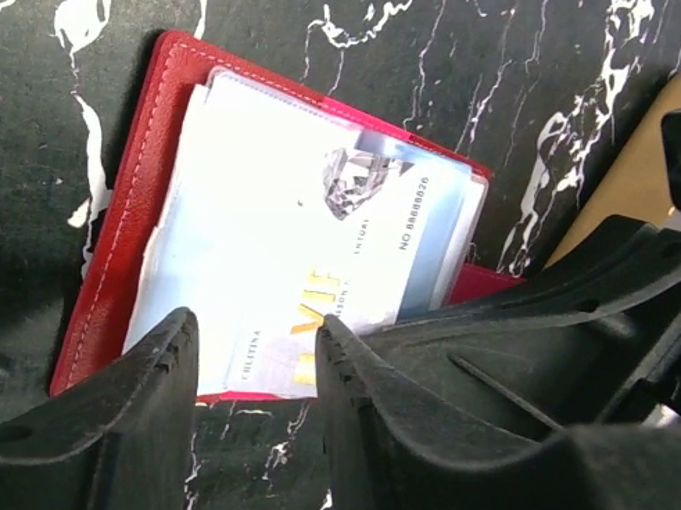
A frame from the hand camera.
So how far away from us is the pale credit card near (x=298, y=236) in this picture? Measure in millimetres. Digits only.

185

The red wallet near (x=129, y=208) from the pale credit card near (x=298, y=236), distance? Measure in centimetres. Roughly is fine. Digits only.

5

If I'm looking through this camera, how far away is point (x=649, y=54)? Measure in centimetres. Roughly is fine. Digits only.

32

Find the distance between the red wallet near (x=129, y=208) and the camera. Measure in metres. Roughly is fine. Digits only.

0.15

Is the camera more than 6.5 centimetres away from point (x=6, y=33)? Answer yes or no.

Yes.

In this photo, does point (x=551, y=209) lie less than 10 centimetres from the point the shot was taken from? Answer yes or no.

No.

